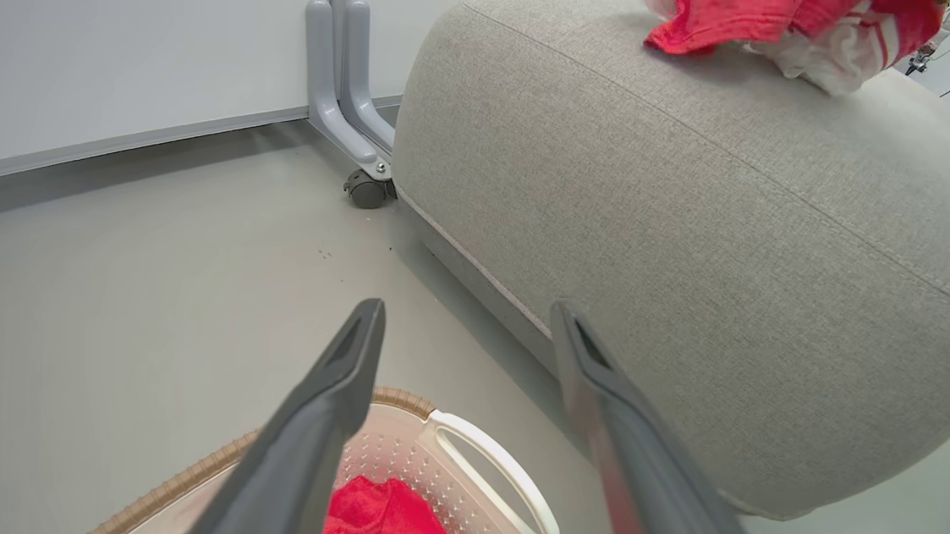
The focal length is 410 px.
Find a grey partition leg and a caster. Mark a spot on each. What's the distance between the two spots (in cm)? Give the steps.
Grey partition leg: pixel (359, 111), depth ≈ 70.3 cm
Caster: pixel (366, 191), depth ≈ 64.1 cm
Difference in the image plane ≈ 15.6 cm
Depth difference = 70.3 - 64.1 = 6.2 cm
Straight-line distance = sqrt(difference in the image plane^2 + depth difference^2) = sqrt(15.6^2 + 6.2^2) = 16.8 cm
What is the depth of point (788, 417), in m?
0.27
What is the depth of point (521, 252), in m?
0.40
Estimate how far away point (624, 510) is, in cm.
6.7
